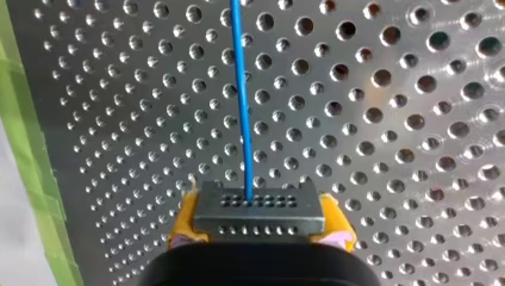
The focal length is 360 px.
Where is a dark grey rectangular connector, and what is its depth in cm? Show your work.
Position in the image: (281, 217)
Endpoints: (195, 212), (322, 212)
Apparent span = 322 - 195 = 127 px
Real span ≈ 4.0 cm
Depth = focal length × real span / apparent span = 360 × 4.0 / 127 = 11.3 cm
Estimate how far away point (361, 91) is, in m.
0.18
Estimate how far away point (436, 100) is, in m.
0.17
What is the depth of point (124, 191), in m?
0.29
